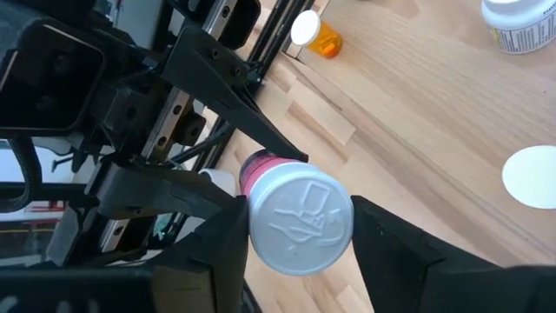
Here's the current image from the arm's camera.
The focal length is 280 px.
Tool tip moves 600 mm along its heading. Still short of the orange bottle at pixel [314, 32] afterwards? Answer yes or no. no
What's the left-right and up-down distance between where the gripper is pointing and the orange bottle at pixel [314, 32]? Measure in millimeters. 39 mm to the right and 80 mm up
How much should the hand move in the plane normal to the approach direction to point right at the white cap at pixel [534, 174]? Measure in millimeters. 176 mm to the right and 26 mm down
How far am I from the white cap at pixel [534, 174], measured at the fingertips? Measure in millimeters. 199 mm
